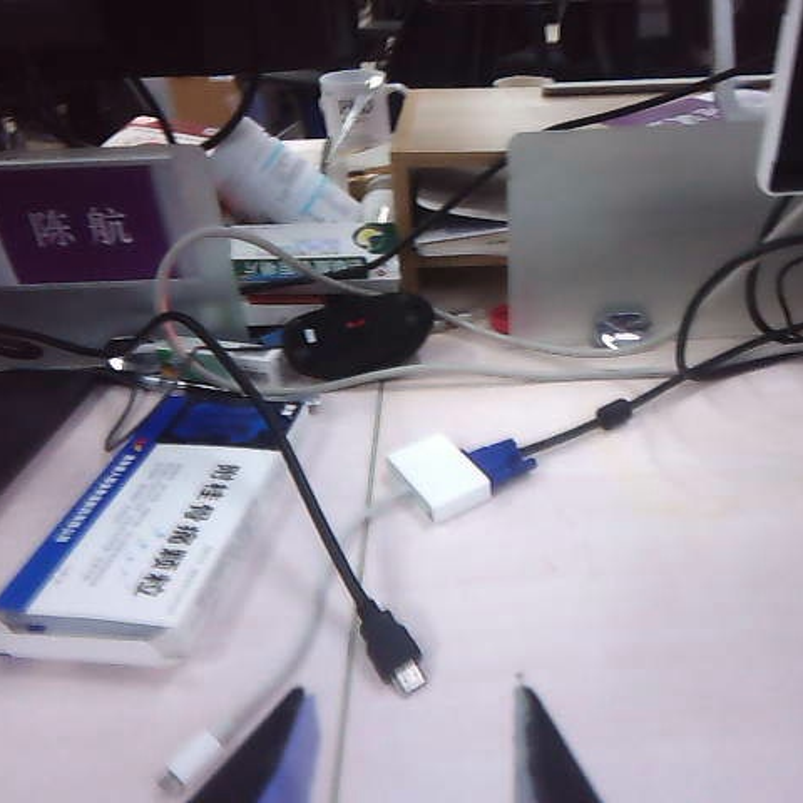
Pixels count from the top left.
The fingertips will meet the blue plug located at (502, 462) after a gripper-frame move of 1.6 cm right, 17.4 cm down and 32.0 cm forward.
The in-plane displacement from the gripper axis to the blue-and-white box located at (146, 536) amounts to 17.2 cm left and 17.7 cm down.
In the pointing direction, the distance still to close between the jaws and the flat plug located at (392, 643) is 18.8 cm.
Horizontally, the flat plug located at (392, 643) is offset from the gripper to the left.
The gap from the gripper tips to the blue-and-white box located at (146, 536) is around 35.2 cm.
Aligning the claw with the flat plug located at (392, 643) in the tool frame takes 3.6 cm left and 18.7 cm down.
